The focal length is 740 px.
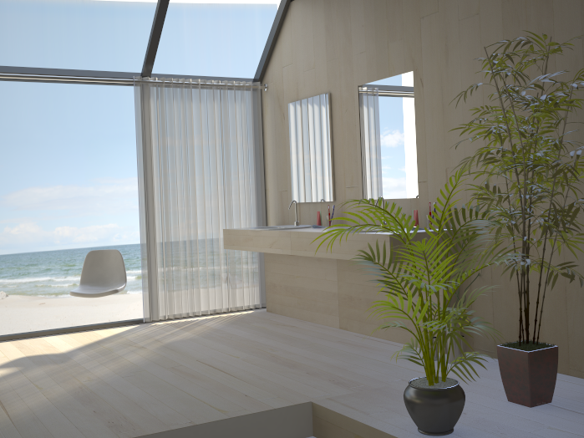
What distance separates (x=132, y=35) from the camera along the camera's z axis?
16274 millimetres

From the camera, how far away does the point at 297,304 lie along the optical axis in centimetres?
624

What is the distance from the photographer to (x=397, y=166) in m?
5.20

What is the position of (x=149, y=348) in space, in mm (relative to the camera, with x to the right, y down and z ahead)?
(-1006, 913, 5249)

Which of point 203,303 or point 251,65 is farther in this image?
point 251,65

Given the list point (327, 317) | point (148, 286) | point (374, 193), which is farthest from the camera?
point (148, 286)

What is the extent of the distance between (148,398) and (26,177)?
1279 cm

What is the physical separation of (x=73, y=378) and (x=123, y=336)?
135cm

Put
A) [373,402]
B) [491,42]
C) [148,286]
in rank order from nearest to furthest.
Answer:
[373,402] → [491,42] → [148,286]

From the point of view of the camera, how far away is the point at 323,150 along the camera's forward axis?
5977mm

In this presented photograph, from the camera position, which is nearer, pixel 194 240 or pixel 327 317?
pixel 327 317

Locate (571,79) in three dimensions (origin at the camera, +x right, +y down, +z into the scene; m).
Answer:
(1.47, -0.73, 3.87)

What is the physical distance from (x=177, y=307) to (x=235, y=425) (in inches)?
119

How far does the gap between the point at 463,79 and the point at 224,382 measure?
2.33 m

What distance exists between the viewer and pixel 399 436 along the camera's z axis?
311 cm

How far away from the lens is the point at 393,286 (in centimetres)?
318

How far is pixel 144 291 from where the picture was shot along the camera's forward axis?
6280 mm

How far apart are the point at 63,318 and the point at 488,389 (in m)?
13.5

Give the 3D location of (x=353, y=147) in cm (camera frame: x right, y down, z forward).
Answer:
(47, -55, 564)

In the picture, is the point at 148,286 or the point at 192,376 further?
the point at 148,286

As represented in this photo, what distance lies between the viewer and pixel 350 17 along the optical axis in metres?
5.59

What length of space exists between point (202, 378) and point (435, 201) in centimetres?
187

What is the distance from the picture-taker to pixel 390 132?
524cm
